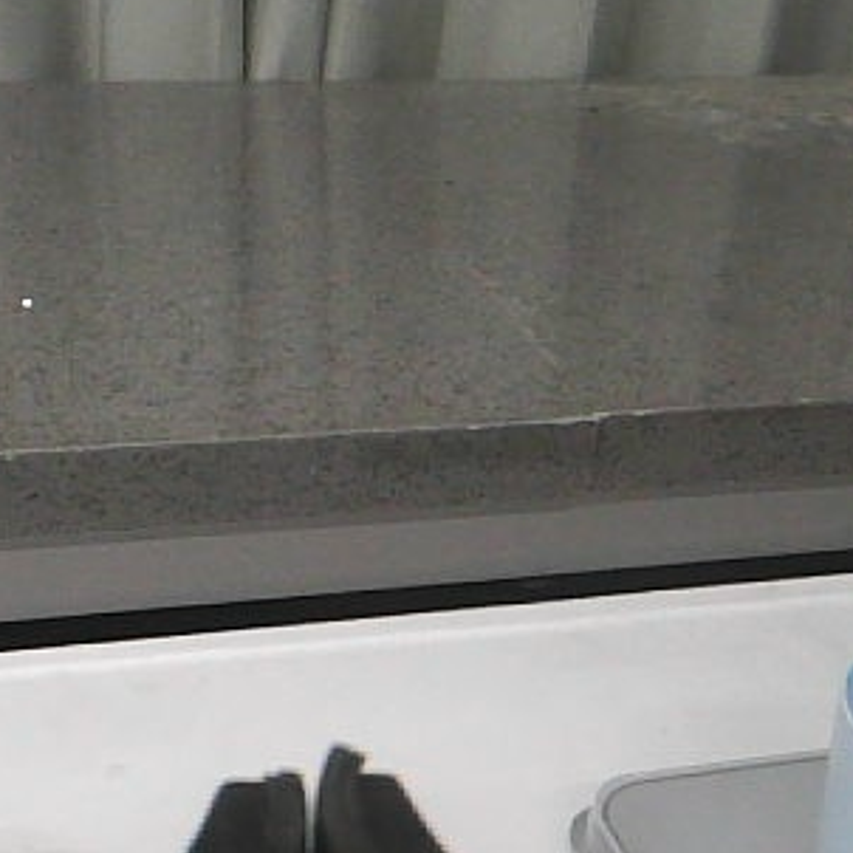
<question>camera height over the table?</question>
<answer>13.7 inches</answer>
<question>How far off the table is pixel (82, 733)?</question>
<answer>0.0 inches</answer>
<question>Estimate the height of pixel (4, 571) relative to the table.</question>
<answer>1.5 inches</answer>
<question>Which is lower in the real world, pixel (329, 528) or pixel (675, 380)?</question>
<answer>pixel (329, 528)</answer>
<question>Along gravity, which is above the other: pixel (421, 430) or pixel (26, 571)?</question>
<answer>pixel (421, 430)</answer>
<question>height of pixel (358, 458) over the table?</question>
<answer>3.3 inches</answer>
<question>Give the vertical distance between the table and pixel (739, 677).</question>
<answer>0.0 inches</answer>
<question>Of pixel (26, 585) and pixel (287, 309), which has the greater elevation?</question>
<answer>pixel (287, 309)</answer>
